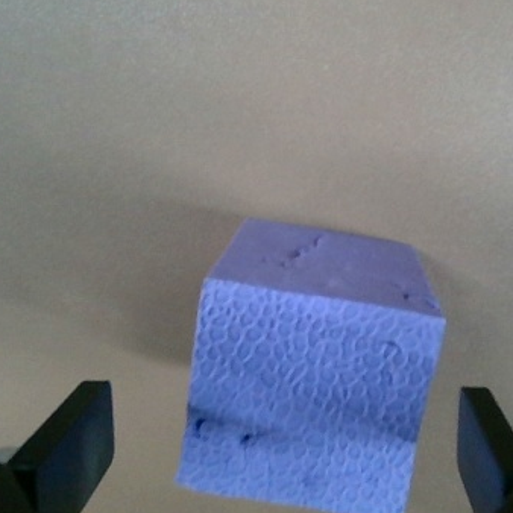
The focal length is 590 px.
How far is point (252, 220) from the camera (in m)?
0.200
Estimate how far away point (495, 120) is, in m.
0.194
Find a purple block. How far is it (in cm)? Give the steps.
Location: (321, 337)
Opposite edges: (195, 349), (427, 388)
Size in the image = √((427 − 195)² + (388 − 349)²) = 235 px
True size ≈ 5.8 cm
Distance from the camera = focal length × true size ÷ size in the image = 590 × 5.8 ÷ 235 = 14.6 cm
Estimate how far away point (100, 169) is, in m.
0.201
